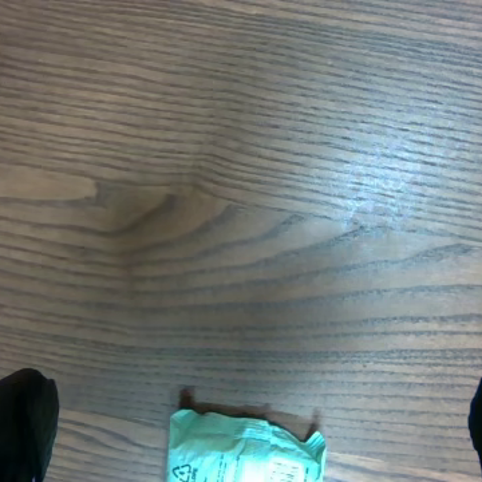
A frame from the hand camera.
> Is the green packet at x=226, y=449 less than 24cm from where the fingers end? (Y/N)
Y.
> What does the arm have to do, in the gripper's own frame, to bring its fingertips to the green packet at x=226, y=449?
Left 1.4cm; down 11.0cm; forward 7.3cm.
